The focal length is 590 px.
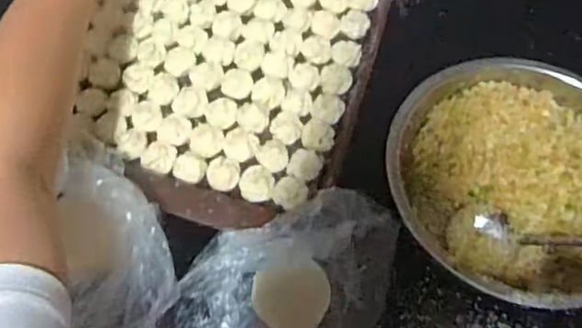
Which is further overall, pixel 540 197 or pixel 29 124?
pixel 540 197

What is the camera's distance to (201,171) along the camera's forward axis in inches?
18.91

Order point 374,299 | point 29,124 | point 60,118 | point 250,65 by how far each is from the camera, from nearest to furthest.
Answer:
point 29,124 → point 60,118 → point 374,299 → point 250,65

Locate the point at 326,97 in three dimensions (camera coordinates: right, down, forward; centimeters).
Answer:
(3.0, -5.8, 51.8)

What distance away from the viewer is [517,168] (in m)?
0.472

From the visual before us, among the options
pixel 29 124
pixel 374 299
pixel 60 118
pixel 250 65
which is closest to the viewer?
pixel 29 124

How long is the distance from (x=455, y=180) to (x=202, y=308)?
22.5cm

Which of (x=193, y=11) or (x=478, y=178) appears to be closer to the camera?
(x=478, y=178)

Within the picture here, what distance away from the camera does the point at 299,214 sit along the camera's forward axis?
45.7 centimetres

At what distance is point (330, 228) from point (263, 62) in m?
0.164

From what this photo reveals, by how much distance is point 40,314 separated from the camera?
0.271 meters

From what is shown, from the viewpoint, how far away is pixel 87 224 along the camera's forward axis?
1.443 ft

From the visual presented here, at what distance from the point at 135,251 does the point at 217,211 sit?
0.300ft

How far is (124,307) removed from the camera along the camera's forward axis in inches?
15.23

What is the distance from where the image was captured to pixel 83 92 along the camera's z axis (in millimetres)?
501

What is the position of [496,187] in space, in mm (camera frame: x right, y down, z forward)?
(159, 18, 476)

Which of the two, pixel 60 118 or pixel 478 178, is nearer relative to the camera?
pixel 60 118

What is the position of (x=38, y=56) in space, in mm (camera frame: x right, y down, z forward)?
(-156, -67, 353)

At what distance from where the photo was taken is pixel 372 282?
1.496 ft

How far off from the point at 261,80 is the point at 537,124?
0.224m

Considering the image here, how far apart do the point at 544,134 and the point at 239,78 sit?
0.249 metres

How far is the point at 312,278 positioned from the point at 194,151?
141mm

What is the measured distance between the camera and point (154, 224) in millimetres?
407
